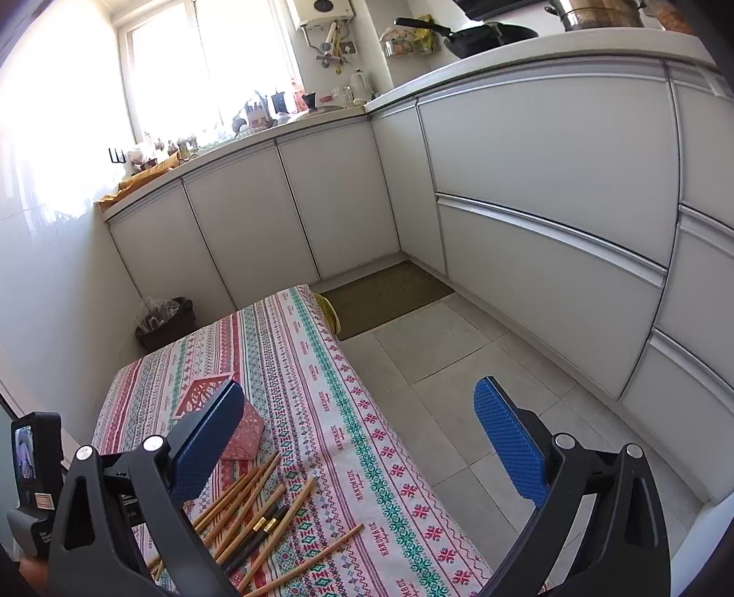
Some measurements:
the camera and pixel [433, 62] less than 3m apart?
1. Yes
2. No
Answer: 1.
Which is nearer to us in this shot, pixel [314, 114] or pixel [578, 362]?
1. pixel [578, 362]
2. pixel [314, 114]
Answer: 1.
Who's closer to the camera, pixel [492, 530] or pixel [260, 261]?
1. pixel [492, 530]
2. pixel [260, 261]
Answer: 1.
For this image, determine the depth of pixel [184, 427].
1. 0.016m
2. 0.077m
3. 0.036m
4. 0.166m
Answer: 2.
